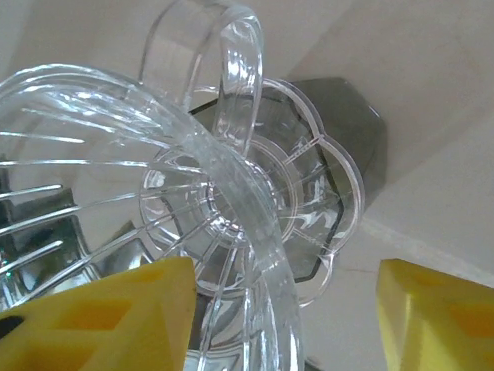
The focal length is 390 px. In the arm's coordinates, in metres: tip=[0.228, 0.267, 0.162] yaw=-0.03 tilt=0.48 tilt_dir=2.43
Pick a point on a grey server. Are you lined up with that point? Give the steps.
Grey server: at (358, 136)
Where the gripper would land: (382, 154)
Offset right in the picture ≈ -0.014 m
Offset up in the picture ≈ 0.010 m
Picture right, in the arm's axes = (cos(yaw), sin(yaw)) = (cos(-0.03), sin(-0.03)) = (1.000, -0.030)
Picture up, in the arm's axes = (-sin(yaw), cos(yaw)) = (0.030, 1.000)
Move = offset right × picture right + offset up × picture up = -0.014 × (1.000, -0.030) + 0.010 × (0.030, 1.000) = (-0.014, 0.010) m
Goal = tip + move = (0.228, 0.267) + (-0.014, 0.010) = (0.214, 0.277) m
Length of the move = √((-0.014)² + 0.010²) = 0.017 m
Lined up (within 0.02 m)? 0.017 < 0.02, so yes
